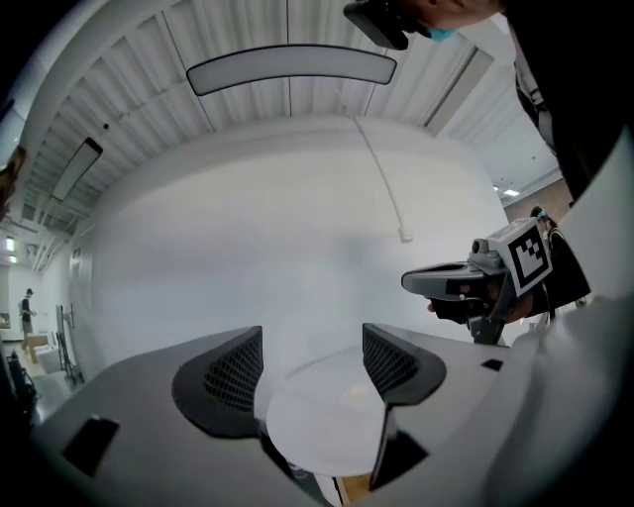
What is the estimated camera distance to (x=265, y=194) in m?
0.83

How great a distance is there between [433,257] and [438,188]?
0.58m

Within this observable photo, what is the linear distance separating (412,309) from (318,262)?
23.62 inches

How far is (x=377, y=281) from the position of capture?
757mm

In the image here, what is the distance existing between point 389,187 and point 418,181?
0.28 metres

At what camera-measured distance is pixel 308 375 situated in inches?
25.61

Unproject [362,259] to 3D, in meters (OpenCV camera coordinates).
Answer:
(0.262, 0.036, 0.778)

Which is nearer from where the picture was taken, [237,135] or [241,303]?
[241,303]

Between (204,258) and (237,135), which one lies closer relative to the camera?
(204,258)

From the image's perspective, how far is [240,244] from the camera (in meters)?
0.77

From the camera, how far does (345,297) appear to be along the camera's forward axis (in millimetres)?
741

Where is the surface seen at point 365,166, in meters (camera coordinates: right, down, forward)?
(0.347, -0.581, 0.891)

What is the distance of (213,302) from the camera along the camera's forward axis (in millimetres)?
700

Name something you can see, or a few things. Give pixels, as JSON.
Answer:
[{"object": "table", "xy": [327, 426]}]

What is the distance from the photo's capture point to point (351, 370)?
2.177ft

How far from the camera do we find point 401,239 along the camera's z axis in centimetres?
80.3

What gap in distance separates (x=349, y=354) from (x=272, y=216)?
0.85 meters
